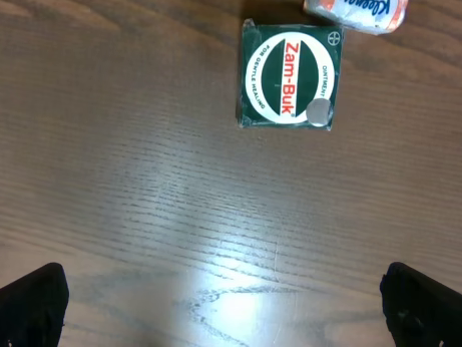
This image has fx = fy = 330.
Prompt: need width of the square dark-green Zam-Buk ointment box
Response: 60 mm.

